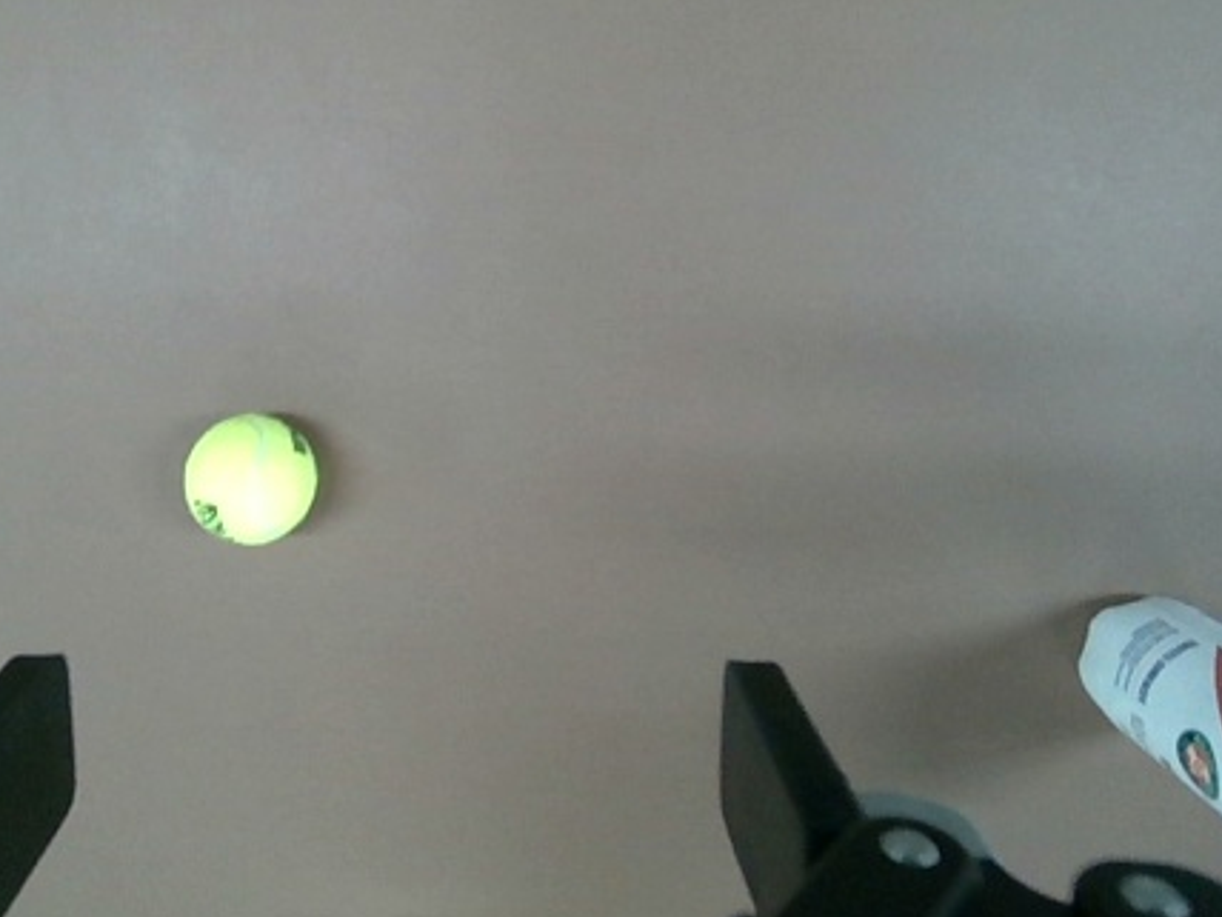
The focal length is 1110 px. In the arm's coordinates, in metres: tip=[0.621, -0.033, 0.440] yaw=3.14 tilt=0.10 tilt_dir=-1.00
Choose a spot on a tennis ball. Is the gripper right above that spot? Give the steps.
Tennis ball: pixel (249, 472)
Spot straight below the gripper: (492, 413)
Gap right in the picture ≈ -0.125 m
Gap up in the picture ≈ -0.024 m
Picture right, in the arm's axes = (cos(yaw), sin(yaw)) = (cos(3.14), sin(3.14)) = (-1.000, 0.002)
Picture up, in the arm's axes = (-sin(yaw), cos(yaw)) = (-0.002, -1.000)
Move = gap right · picture right + gap up · picture up = -0.125 · (-1.000, 0.002) + (-0.024) · (-0.002, -1.000) = (0.125, 0.024) m
Target = tip + move = (0.621, -0.033) + (0.125, 0.024) = (0.746, -0.009) m
Distance to move = √(0.125² + 0.024²) = 0.127 m
Lined up (within 0.02 m)? 0.127 ≥ 0.02, so no
